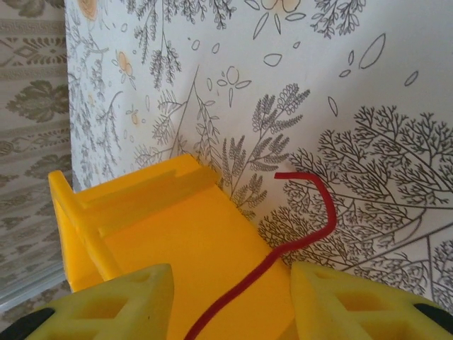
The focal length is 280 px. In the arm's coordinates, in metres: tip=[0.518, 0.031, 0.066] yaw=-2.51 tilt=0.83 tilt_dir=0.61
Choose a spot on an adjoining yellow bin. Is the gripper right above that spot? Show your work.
Adjoining yellow bin: at (165, 212)
Going straight down, the gripper lands at: (311, 217)
Gap right in the picture ≈ -0.054 m
Gap up in the picture ≈ -0.003 m
Picture right, in the arm's axes = (cos(yaw), sin(yaw)) = (cos(-2.51), sin(-2.51)) = (-0.807, -0.590)
Picture up, in the arm's axes = (-sin(yaw), cos(yaw)) = (0.590, -0.807)
Move = gap right × picture right + gap up × picture up = -0.054 × (-0.807, -0.590) + (-0.003) × (0.590, -0.807) = (0.042, 0.034) m
Goal = tip + move = (0.518, 0.031) + (0.042, 0.034) = (0.560, 0.065) m
Distance to move = √(0.042² + 0.034²) = 0.054 m
Lined up (within 0.02 m)? 0.054 ≥ 0.02, so no
